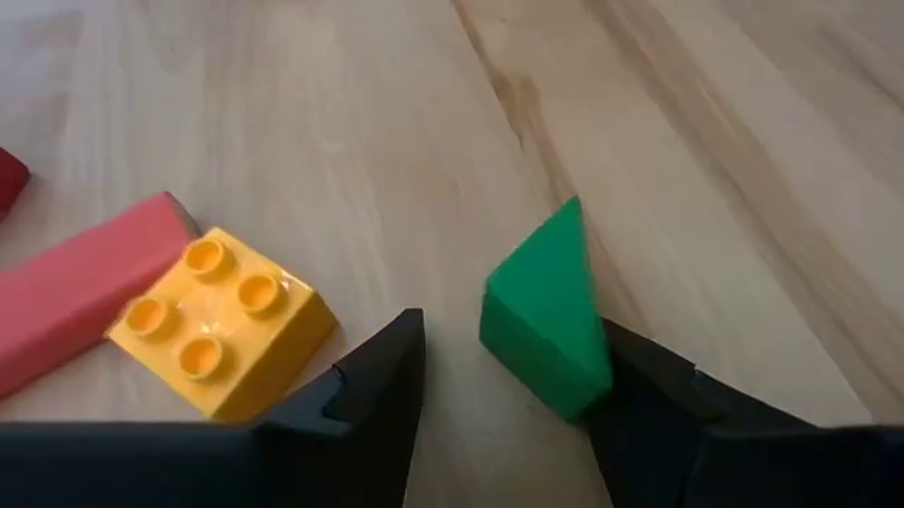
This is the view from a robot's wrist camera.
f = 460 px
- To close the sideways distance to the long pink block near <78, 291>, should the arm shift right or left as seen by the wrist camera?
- left
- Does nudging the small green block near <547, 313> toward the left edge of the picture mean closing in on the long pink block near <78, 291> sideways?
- yes
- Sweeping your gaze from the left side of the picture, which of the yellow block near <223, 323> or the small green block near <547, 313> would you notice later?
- the small green block
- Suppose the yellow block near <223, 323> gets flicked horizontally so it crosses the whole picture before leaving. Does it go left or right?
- right
